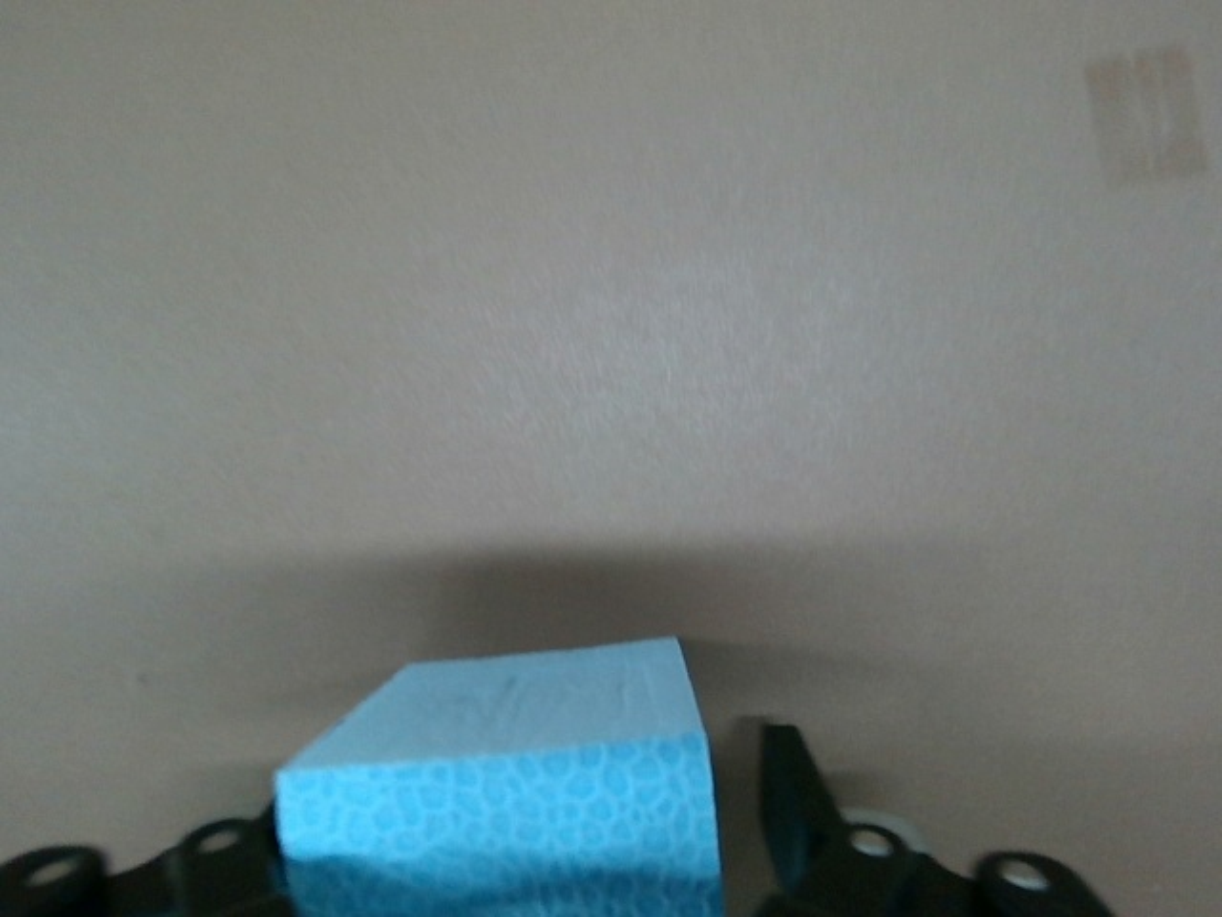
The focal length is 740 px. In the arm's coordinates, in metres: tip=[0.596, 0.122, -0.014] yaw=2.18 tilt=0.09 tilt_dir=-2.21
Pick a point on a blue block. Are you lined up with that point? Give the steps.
Blue block: pixel (508, 795)
Where the gripper would land: (570, 746)
Gap right in the image: about -0.002 m
Gap up in the image: about 0.018 m (as if seen from straight overhead; perspective puts the point's pixel below the landing spot)
Image right, in the arm's axes = (cos(yaw), sin(yaw)) = (cos(2.18), sin(2.18)) = (-0.572, 0.820)
Image up, in the arm's axes = (-sin(yaw), cos(yaw)) = (-0.820, -0.572)
Move = gap right * image right + gap up * image up = -0.002 * (-0.572, 0.820) + 0.018 * (-0.820, -0.572) = (-0.014, -0.012) m
New position = tip + move = (0.596, 0.122) + (-0.014, -0.012) = (0.582, 0.110) m
Distance to move = sqrt((-0.014)^2 + (-0.012)^2) = 0.018 m
Lined up (within 0.02 m)? 0.018 < 0.02, so yes
